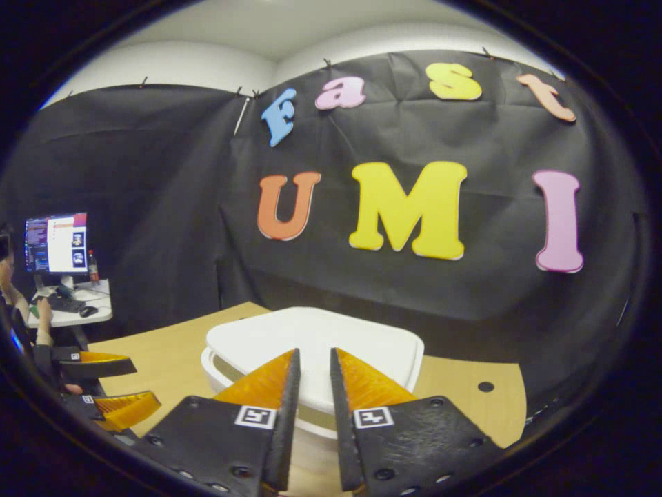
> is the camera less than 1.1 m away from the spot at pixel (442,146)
yes
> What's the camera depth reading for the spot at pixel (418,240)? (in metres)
0.573 m
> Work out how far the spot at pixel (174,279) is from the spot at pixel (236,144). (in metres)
0.902 m
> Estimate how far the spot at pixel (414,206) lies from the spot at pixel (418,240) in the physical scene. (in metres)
0.110 m
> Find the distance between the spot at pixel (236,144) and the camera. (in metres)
1.015 m
